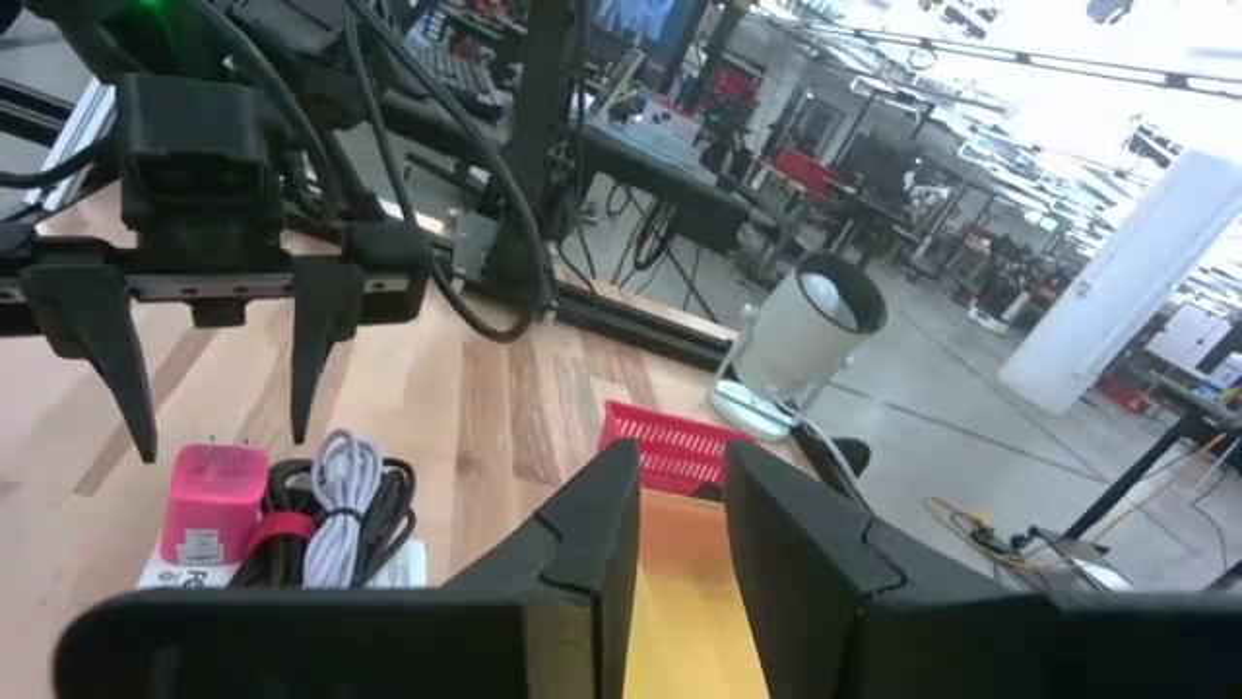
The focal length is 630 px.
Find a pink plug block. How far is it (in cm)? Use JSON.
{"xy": [218, 486], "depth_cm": 25.7}
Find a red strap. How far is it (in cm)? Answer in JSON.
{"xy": [282, 523], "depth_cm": 26.9}
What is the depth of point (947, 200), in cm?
461.1
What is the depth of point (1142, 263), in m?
3.90
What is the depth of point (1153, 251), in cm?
385.9
